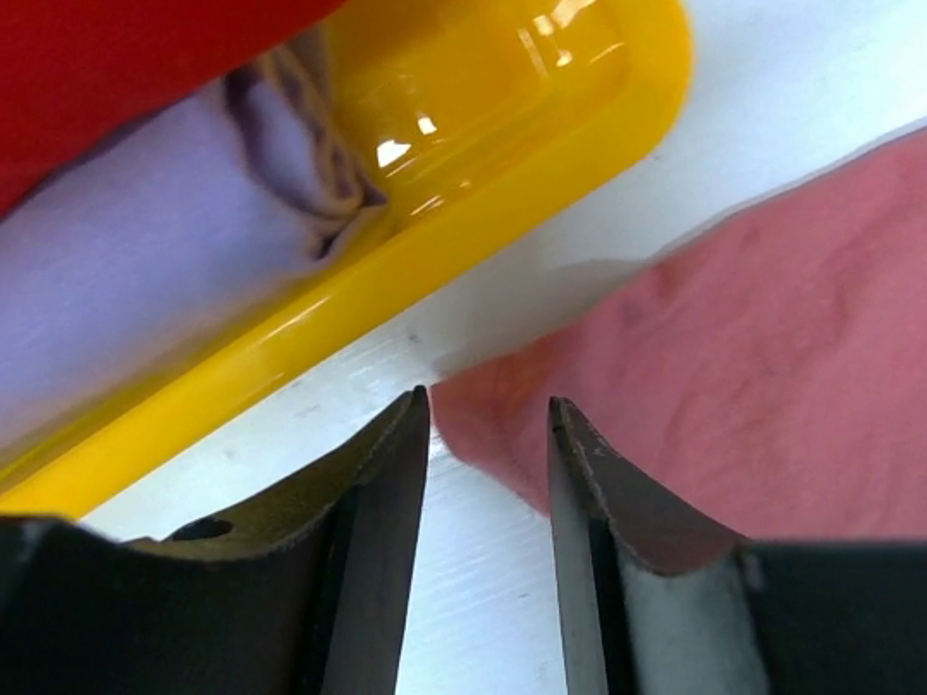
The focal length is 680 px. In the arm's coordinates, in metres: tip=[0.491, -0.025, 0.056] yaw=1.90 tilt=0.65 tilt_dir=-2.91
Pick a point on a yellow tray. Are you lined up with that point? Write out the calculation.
Yellow tray: at (484, 241)
Spot straight below the gripper: (482, 358)
Offset right in the picture ≈ -0.001 m
Offset up in the picture ≈ 0.040 m
Picture right, in the arm's axes = (cos(yaw), sin(yaw)) = (cos(1.90), sin(1.90)) = (-0.323, 0.946)
Picture up, in the arm's axes = (-sin(yaw), cos(yaw)) = (-0.946, -0.323)
Move = offset right × picture right + offset up × picture up = -0.001 × (-0.323, 0.946) + 0.040 × (-0.946, -0.323) = (-0.038, -0.014) m
Target = tip + move = (0.491, -0.025) + (-0.038, -0.014) = (0.453, -0.039) m
Distance to move = √((-0.038)² + (-0.014)²) = 0.040 m
Lined up (within 0.02 m)? 0.040 ≥ 0.02, so no
